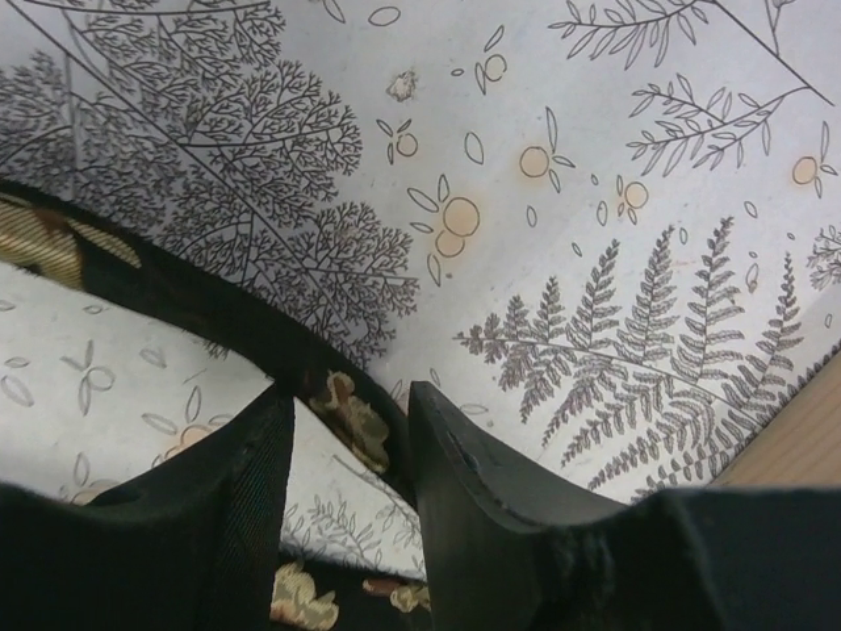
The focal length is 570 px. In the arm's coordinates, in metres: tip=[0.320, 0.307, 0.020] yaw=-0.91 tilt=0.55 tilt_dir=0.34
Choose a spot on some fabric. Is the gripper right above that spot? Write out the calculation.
Fabric: at (560, 191)
Spot straight below the gripper: (351, 391)
Error right in the picture ~ 0.061 m
Error up in the picture ~ 0.049 m
Picture right, in the arm's axes = (cos(yaw), sin(yaw)) = (cos(-0.91), sin(-0.91)) = (0.614, -0.790)
Picture up, in the arm's axes = (-sin(yaw), cos(yaw)) = (0.790, 0.614)
Move = error right * picture right + error up * picture up = 0.061 * (0.614, -0.790) + 0.049 * (0.790, 0.614) = (0.076, -0.018) m
New position = tip + move = (0.320, 0.307) + (0.076, -0.018) = (0.396, 0.289) m
Length of the move = sqrt(0.076**2 + (-0.018)**2) = 0.078 m
Lined up (within 0.02 m)? 0.078 >= 0.02, so no
